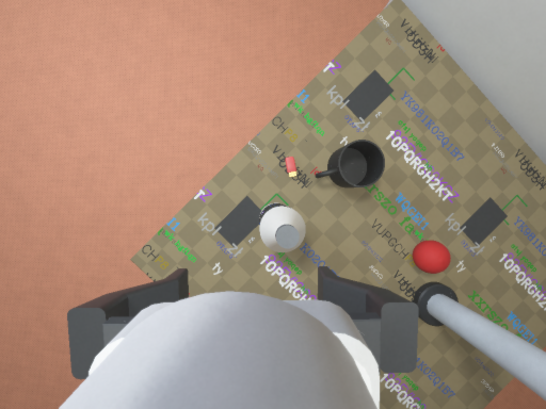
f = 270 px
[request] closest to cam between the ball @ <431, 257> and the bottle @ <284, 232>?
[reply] The bottle.
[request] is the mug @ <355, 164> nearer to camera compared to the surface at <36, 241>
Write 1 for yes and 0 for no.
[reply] 1
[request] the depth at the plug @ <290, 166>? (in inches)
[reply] 21.4in.
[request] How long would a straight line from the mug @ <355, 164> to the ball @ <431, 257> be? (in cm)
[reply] 22.9cm.
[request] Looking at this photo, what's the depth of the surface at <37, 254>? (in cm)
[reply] 129.8cm.
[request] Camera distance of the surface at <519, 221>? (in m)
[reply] 0.586m.
